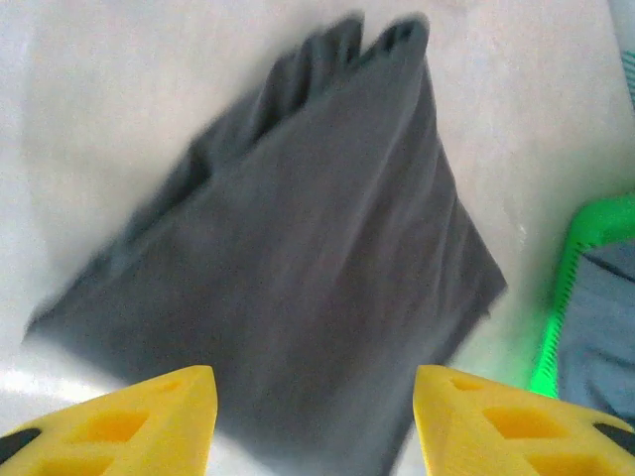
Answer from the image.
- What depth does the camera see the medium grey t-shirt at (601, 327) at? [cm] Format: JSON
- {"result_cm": 32.9}
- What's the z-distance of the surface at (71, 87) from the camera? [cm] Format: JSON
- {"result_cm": 15.7}
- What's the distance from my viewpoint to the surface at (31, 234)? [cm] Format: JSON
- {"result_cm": 16.6}
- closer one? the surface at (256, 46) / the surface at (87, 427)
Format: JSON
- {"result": "surface at (87, 427)"}
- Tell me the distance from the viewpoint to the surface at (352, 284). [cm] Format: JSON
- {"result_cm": 25.5}
